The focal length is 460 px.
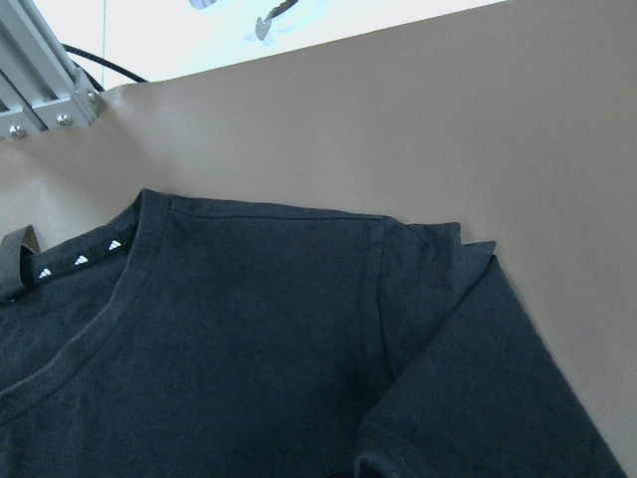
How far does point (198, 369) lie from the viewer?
0.232 meters

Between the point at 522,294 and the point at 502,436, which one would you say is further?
the point at 522,294

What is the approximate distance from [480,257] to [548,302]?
1.63 inches

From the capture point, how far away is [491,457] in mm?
199

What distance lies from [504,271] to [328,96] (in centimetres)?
17.1

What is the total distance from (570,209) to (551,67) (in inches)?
4.70

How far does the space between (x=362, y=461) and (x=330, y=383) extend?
0.041 meters

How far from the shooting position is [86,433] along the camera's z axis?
218 millimetres

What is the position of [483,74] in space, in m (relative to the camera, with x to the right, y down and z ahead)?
(0.115, -0.115, 0.325)

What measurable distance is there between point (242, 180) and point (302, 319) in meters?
0.107

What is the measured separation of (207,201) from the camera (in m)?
0.283

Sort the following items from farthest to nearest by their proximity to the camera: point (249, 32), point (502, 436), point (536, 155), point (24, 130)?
1. point (249, 32)
2. point (24, 130)
3. point (536, 155)
4. point (502, 436)

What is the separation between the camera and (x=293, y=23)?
495 mm

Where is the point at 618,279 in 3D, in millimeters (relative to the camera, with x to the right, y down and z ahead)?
(156, 22, 240)

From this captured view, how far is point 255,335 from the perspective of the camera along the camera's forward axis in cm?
23.9

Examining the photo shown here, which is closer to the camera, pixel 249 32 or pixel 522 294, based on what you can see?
pixel 522 294

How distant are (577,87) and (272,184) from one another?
8.50 inches

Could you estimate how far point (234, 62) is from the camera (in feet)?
1.560

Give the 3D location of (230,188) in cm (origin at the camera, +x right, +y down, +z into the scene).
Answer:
(-5.8, -3.2, 29.8)

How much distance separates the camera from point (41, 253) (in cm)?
26.9

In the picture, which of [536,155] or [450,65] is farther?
[450,65]

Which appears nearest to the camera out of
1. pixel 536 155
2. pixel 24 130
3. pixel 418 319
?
pixel 418 319

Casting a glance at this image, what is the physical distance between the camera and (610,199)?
0.867 ft
